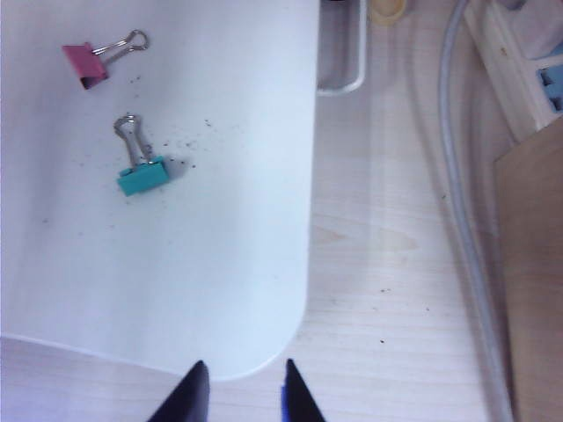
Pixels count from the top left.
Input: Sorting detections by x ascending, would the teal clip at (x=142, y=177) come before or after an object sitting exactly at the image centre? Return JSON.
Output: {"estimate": "before"}
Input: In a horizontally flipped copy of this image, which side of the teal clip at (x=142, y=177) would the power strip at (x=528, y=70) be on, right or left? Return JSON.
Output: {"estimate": "left"}
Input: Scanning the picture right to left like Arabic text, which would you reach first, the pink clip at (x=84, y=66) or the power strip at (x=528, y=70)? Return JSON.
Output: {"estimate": "the power strip"}
